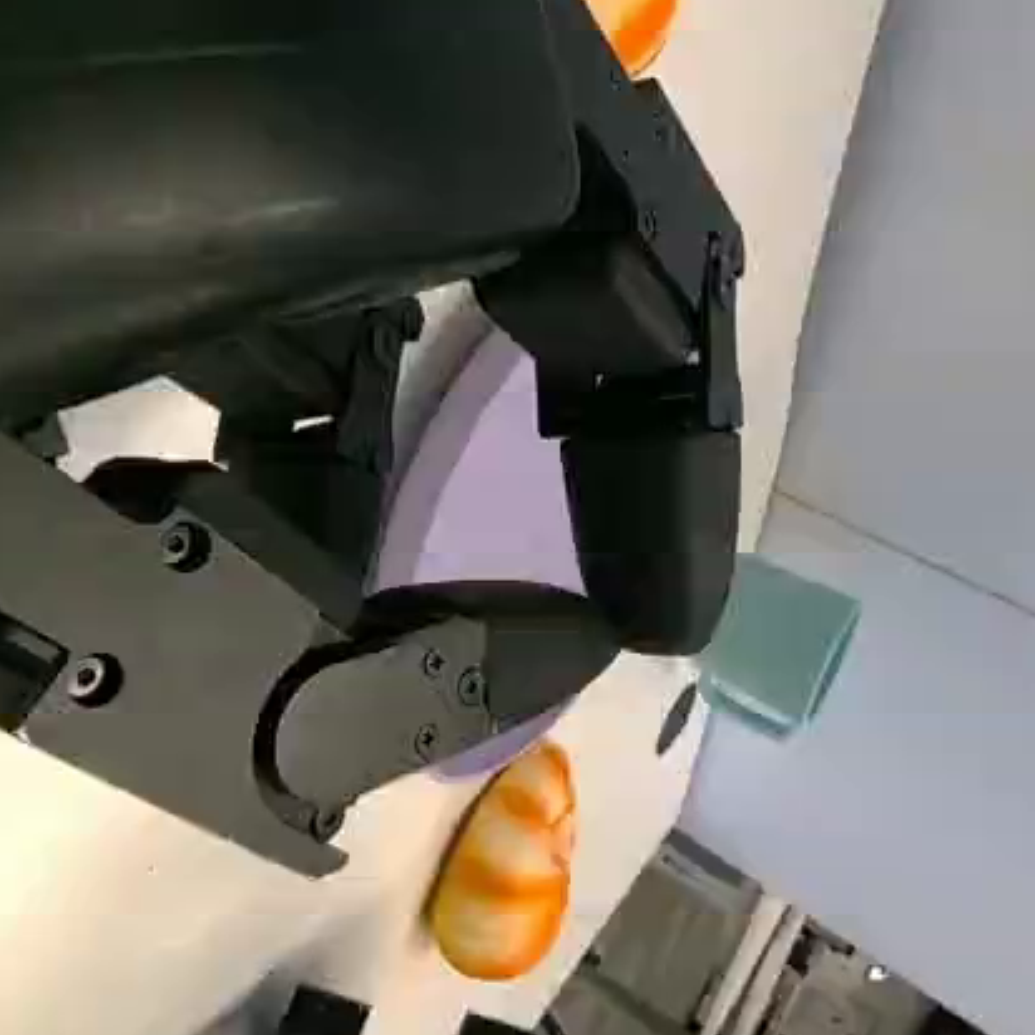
Q: Give the true size of the small orange-and-white bread at column 498, row 900 along its longest axis.
a: 99 millimetres
b: 35 millimetres
c: 21 millimetres
d: 59 millimetres
A: a
Q: The small orange-and-white bread at column 498, row 900 — depth?
a: 194 millimetres
b: 95 millimetres
c: 397 millimetres
A: c
Q: Let's figure out how wide the small orange-and-white bread at column 498, row 900 is.
a: 51 millimetres
b: 102 millimetres
A: a
